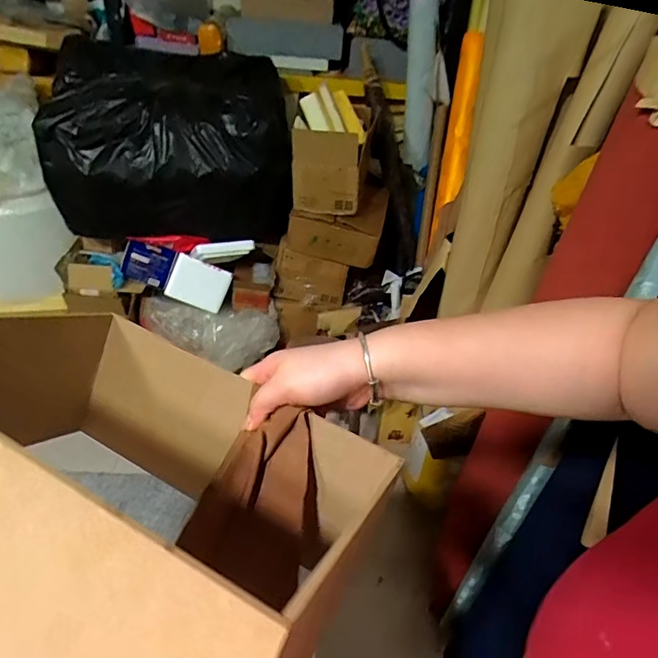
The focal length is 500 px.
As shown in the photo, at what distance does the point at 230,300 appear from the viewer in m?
1.663

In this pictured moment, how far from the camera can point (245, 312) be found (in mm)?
1665

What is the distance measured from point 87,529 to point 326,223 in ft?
4.526

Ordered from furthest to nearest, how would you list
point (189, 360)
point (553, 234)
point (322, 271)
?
point (322, 271)
point (553, 234)
point (189, 360)

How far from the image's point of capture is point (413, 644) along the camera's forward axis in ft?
4.621

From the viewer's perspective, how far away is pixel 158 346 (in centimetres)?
48.5

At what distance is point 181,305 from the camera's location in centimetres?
164.0

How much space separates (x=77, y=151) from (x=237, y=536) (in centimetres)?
118.8

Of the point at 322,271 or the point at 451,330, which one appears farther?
the point at 322,271

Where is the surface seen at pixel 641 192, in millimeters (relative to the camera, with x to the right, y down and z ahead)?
(626, -273, 1019)

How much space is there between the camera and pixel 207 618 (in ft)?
0.697

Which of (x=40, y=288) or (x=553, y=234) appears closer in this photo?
(x=553, y=234)

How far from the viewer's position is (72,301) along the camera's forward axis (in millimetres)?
1565

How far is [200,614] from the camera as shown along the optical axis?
213 millimetres

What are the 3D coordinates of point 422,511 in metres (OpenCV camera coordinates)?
(0.296, 0.579, 1.577)

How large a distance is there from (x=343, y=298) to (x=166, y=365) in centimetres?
132.7

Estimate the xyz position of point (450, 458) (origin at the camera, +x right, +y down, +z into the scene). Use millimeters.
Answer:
(374, 398, 1535)

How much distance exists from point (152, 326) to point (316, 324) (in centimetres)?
56.5

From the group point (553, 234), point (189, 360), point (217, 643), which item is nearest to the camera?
point (217, 643)

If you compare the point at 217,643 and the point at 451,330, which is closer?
the point at 217,643

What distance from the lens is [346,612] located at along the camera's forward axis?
143.9 centimetres

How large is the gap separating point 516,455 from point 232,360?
0.991 metres

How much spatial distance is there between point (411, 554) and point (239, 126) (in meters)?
1.327
